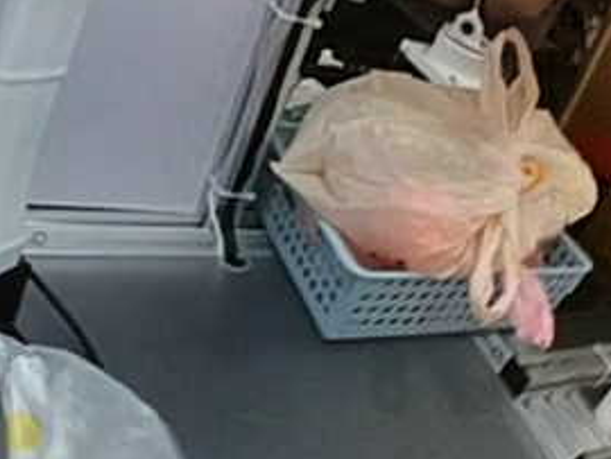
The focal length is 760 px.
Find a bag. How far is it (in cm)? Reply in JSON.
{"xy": [442, 182], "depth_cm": 58.2}
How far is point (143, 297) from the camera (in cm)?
59.8
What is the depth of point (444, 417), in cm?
58.0
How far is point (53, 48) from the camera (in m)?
0.31
